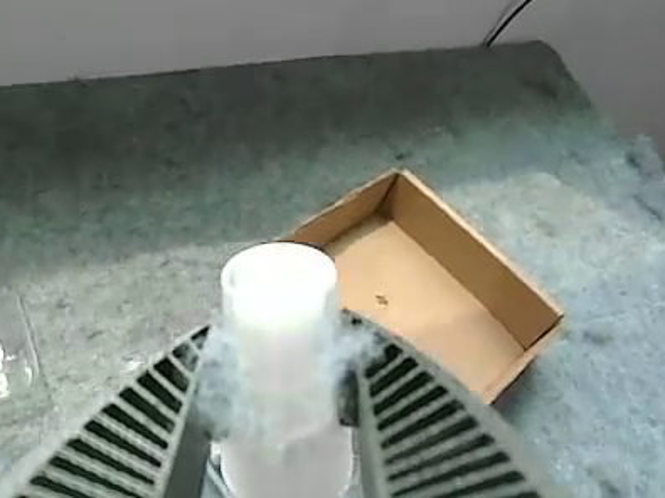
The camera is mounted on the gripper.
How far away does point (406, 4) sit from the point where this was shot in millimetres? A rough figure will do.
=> 680
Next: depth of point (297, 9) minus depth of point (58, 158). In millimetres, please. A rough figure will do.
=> 106
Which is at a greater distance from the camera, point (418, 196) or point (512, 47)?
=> point (512, 47)
